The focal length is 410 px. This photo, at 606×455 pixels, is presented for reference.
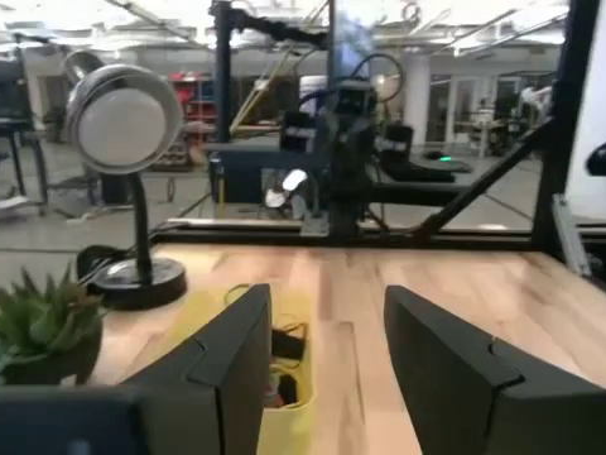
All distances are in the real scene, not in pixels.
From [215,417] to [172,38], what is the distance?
4209 mm

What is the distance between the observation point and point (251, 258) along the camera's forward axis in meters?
0.610

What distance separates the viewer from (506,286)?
54.7cm

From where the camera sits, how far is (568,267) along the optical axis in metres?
0.624

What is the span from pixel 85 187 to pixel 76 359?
3755mm

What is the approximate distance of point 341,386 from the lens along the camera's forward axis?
36.4 centimetres

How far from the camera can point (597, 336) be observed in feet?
1.443

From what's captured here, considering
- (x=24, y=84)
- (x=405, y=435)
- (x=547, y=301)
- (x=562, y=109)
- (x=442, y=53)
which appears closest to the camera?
(x=405, y=435)

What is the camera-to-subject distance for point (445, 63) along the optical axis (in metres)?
3.799

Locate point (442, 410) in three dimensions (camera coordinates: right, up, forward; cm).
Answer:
(2.5, -3.3, 7.5)

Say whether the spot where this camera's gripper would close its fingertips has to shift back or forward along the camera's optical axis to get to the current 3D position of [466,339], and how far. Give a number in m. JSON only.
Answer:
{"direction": "back", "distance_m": 0.035}

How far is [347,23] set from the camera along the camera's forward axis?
0.583 metres

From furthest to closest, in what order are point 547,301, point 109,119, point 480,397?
point 547,301 > point 109,119 > point 480,397

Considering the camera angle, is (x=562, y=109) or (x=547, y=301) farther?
(x=562, y=109)

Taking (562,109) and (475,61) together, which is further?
(475,61)

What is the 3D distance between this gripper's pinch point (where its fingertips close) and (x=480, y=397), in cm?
5.1

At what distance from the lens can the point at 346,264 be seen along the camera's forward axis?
1.971 feet

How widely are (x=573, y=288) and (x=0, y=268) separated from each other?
2622 millimetres

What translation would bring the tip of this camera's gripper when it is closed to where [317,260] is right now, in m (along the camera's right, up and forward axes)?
(0.013, -0.029, 0.496)

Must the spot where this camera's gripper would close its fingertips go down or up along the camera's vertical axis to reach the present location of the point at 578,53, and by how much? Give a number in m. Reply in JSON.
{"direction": "up", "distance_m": 0.285}

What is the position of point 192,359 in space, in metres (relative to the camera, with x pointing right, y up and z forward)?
(-0.018, -0.021, 0.065)

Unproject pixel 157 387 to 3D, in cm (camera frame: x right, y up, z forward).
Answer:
(-2.1, -2.2, 5.6)

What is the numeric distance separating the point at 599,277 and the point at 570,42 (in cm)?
37.9

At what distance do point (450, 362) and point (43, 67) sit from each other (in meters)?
4.466

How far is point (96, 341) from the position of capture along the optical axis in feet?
1.179

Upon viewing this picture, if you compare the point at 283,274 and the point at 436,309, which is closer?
the point at 436,309

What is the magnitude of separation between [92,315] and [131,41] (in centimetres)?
400.8
